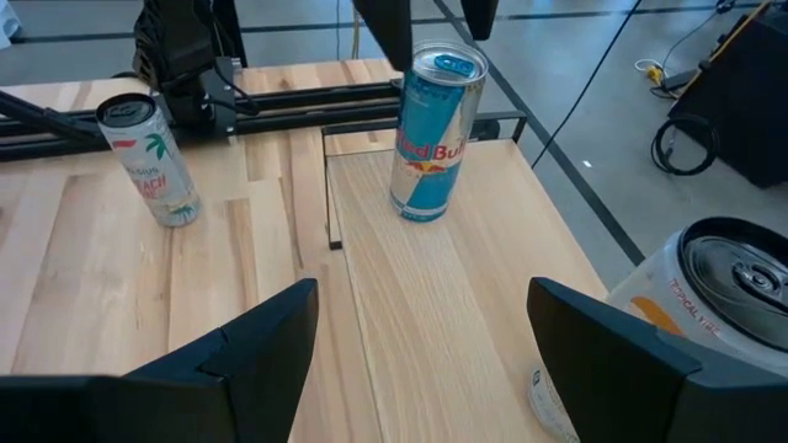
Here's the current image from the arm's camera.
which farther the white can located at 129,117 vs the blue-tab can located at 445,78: white can
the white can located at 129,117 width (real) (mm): 56
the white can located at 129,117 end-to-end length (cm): 15.9
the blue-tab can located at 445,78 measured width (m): 0.048
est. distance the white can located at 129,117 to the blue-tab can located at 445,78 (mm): 317
